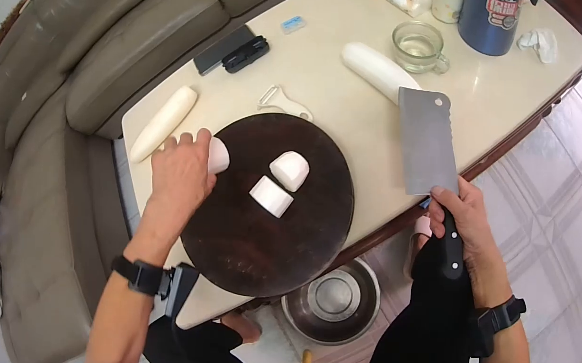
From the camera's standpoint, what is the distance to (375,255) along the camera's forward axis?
889mm

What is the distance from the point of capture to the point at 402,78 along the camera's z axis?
0.452m

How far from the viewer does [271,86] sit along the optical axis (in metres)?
0.580

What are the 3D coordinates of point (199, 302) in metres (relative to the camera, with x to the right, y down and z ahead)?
(-0.172, 0.227, 0.497)

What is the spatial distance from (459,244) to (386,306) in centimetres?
58.5

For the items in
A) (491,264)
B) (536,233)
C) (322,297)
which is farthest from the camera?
(322,297)

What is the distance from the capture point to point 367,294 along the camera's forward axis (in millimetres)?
830

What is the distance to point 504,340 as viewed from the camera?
0.262 meters

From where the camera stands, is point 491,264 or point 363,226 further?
point 363,226

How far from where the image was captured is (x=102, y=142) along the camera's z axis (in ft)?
4.352

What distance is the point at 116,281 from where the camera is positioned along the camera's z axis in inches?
10.95

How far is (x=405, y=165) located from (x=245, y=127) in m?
0.287

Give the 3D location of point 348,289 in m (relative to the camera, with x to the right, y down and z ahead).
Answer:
(0.183, 0.344, 0.867)

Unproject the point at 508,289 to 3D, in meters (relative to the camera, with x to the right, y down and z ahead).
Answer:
(0.288, 0.143, 0.287)

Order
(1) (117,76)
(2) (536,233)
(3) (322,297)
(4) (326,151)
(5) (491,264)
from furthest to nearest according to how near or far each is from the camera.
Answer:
(3) (322,297)
(1) (117,76)
(2) (536,233)
(4) (326,151)
(5) (491,264)

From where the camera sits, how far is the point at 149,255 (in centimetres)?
29.2

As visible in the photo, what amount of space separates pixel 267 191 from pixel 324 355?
69.3cm

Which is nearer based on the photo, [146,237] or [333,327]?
[146,237]

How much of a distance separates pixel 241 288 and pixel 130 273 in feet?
0.650

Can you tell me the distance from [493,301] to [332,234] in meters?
0.255

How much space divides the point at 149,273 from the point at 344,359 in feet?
2.570

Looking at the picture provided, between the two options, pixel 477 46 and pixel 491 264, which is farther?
pixel 477 46

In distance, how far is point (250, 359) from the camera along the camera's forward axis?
883mm
